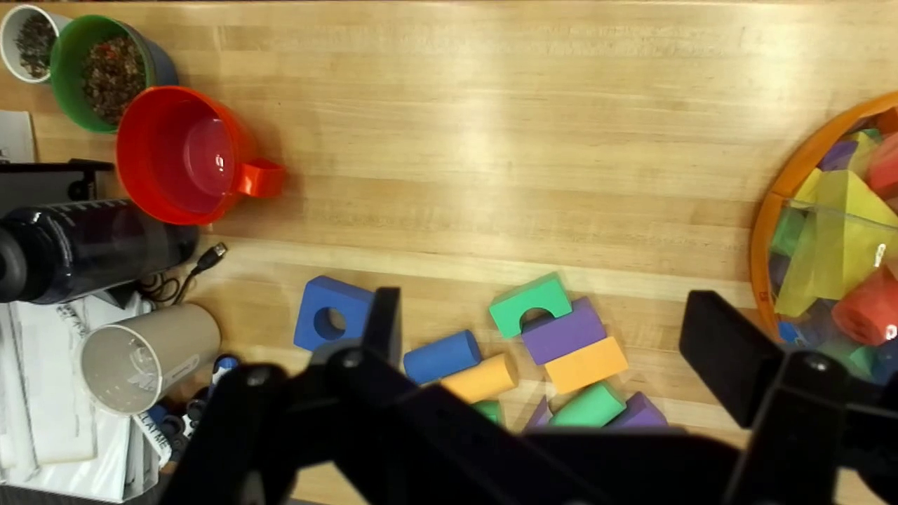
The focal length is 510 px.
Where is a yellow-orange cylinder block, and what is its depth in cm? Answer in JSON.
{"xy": [484, 379], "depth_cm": 53.2}
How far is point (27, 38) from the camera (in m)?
0.571
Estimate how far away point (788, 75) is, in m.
0.468
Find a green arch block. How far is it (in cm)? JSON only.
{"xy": [530, 303], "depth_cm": 51.5}
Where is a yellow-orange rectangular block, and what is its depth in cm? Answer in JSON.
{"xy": [586, 365], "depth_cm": 51.3}
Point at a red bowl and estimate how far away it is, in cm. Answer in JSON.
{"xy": [176, 154], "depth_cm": 58.2}
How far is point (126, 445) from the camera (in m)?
0.627
